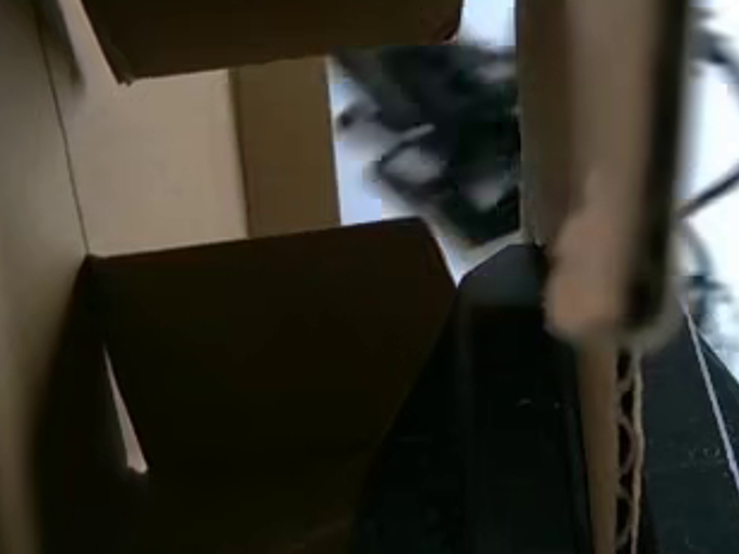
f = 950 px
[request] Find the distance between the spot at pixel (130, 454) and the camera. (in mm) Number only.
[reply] 142
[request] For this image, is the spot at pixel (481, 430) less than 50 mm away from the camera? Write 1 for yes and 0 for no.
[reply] 0
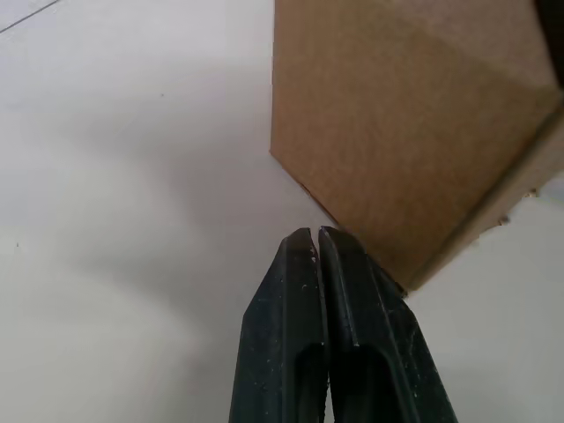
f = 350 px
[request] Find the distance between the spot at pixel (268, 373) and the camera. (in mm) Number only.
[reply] 56
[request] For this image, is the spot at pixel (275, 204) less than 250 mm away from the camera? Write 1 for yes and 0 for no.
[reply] 1
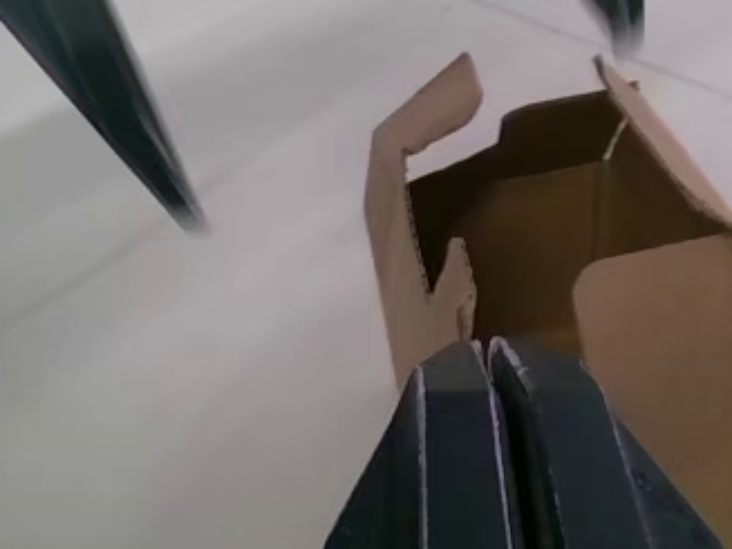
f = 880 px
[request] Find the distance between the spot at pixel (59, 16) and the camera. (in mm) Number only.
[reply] 130
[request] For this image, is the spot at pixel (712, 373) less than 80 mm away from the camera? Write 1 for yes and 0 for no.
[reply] 0
